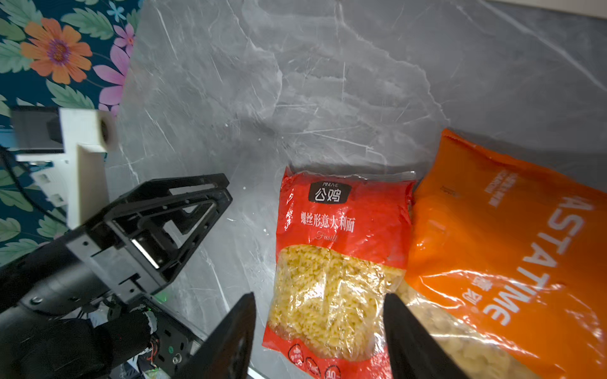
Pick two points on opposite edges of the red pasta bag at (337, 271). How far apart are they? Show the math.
Real size ≈ 14.1 cm
Edges: (276, 265), (401, 279)
Apparent size = √((401 - 276)² + (279 - 265)²) = 126 px
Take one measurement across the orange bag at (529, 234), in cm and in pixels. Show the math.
Real size ≈ 14.5 cm
Edges: (487, 345), (554, 172)
Apparent size = √((554 - 487)² + (345 - 172)²) = 186 px
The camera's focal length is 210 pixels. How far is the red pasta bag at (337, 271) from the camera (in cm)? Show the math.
Distance = focal length × real size / apparent size = 210 × 14.1 / 126 = 23.5 cm
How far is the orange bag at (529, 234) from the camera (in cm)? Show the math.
Distance = focal length × real size / apparent size = 210 × 14.5 / 186 = 16.4 cm
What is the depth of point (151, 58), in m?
0.435
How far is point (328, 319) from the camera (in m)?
0.214
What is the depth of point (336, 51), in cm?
29.5
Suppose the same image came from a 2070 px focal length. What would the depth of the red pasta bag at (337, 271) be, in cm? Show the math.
Distance = focal length × real size / apparent size = 2070 × 14.1 / 126 = 231.6 cm
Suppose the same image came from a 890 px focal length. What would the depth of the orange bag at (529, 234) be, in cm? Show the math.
Distance = focal length × real size / apparent size = 890 × 14.5 / 186 = 69.4 cm
